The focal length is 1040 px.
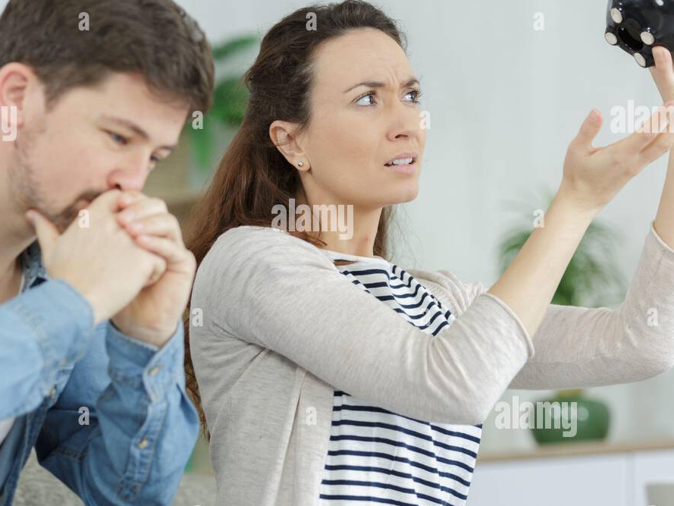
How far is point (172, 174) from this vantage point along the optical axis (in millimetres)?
4267

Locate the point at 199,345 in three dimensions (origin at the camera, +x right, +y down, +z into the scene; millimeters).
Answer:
(-183, 123, 1383)

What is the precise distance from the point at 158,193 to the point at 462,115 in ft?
4.11

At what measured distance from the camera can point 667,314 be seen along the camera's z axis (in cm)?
147

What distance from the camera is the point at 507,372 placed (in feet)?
3.92

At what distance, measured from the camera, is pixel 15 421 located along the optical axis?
1061 millimetres

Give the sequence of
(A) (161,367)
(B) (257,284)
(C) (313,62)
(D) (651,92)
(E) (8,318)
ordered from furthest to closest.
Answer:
1. (D) (651,92)
2. (C) (313,62)
3. (B) (257,284)
4. (A) (161,367)
5. (E) (8,318)

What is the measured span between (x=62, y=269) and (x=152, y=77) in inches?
7.9

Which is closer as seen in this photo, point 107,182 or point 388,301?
point 107,182

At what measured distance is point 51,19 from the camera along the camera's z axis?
3.22ft

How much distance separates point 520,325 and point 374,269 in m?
0.26

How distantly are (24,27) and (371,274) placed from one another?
0.58m

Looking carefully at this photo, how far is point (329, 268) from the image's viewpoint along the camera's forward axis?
1.30m

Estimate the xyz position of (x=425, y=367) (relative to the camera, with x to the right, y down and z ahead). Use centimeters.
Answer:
(10, 13, 117)

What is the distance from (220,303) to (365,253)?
0.30m

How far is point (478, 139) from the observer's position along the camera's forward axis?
3946 millimetres

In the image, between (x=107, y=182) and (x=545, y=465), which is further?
(x=545, y=465)

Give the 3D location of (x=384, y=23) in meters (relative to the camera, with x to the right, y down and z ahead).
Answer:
(0.07, -0.35, 1.58)

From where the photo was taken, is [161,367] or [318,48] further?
[318,48]

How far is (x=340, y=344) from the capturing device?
120 cm

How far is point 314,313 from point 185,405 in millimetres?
203

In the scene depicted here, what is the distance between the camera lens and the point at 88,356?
3.85ft

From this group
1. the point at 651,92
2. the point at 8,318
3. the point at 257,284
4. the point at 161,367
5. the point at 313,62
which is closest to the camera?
the point at 8,318
